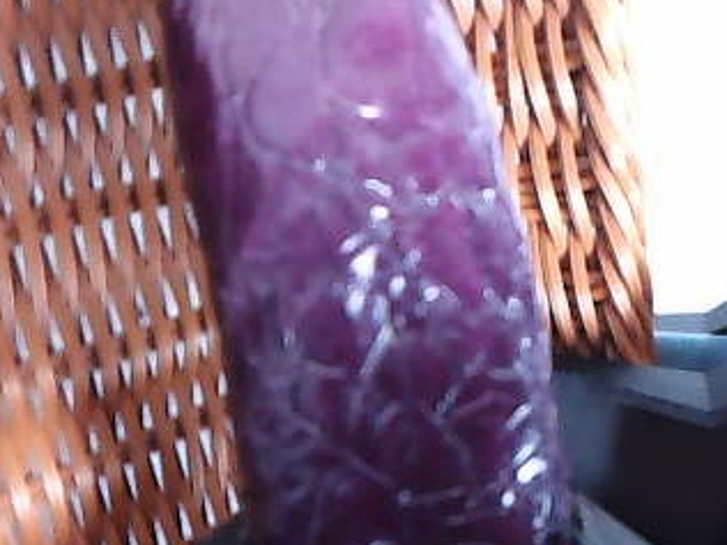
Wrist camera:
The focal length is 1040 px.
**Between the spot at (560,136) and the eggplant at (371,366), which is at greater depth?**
the spot at (560,136)

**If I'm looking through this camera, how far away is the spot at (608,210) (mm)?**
~221 mm

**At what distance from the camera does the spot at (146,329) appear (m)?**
~0.216 m

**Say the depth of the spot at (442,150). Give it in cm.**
~9.3 cm

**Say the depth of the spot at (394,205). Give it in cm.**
~9.1 cm

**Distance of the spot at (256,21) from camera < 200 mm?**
yep

